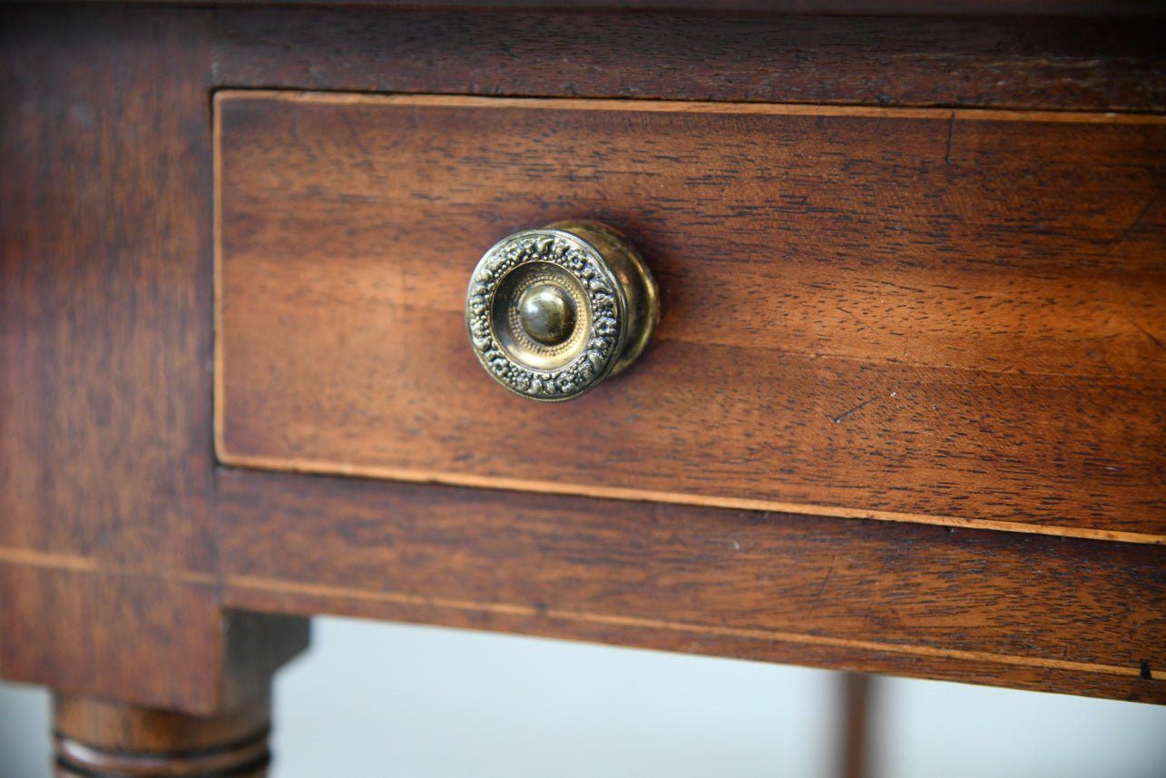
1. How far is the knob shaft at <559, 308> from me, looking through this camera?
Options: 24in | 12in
12in
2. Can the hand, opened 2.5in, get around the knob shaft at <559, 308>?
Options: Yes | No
Yes
